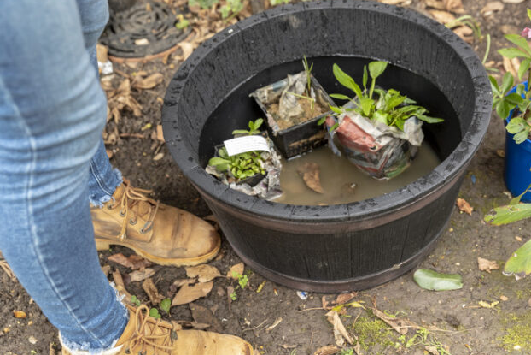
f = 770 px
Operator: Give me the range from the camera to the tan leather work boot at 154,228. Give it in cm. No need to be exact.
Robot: 127
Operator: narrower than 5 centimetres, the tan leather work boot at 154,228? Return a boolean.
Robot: false
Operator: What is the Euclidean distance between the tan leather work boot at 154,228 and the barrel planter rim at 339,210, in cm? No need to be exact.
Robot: 37
